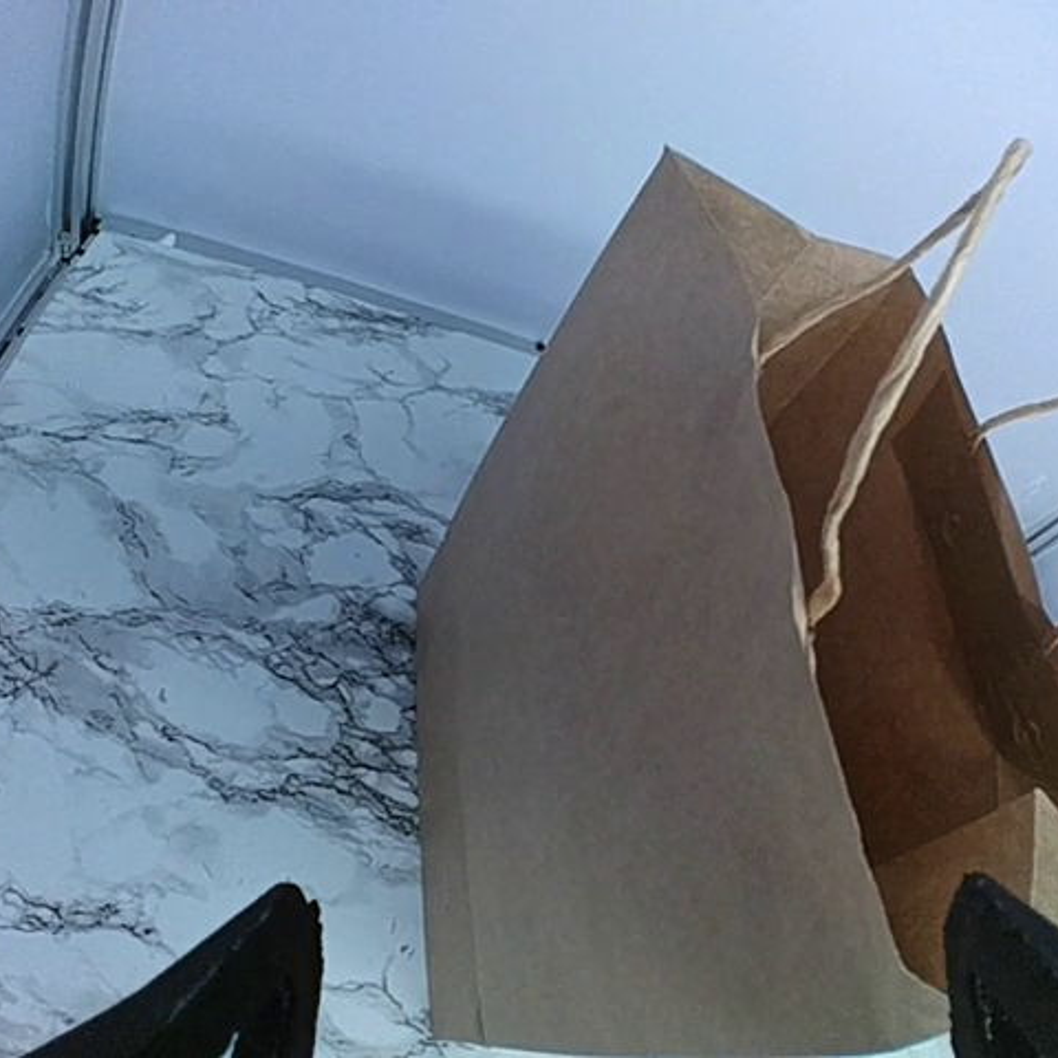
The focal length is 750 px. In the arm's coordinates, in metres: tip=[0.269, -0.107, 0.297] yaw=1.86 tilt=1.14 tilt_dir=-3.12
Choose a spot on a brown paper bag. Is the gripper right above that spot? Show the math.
Brown paper bag: pixel (702, 847)
Spot straight below the gripper: (329, 973)
Error right in the image: about 0.053 m
Error up in the image: about 0.029 m
Image right, in the arm's axes = (cos(yaw), sin(yaw)) = (cos(1.86), sin(1.86)) = (-0.285, 0.958)
Image up, in the arm's axes = (-sin(yaw), cos(yaw)) = (-0.958, -0.285)
Move = error right * image right + error up * image up = 0.053 * (-0.285, 0.958) + 0.029 * (-0.958, -0.285) = (-0.043, 0.043) m
Target = tip + move = (0.269, -0.107) + (-0.043, 0.043) = (0.226, -0.064) m
Distance to move = sqrt((-0.043)^2 + 0.043^2) = 0.061 m
Lined up (within 0.02 m)? 0.061 >= 0.02, so no
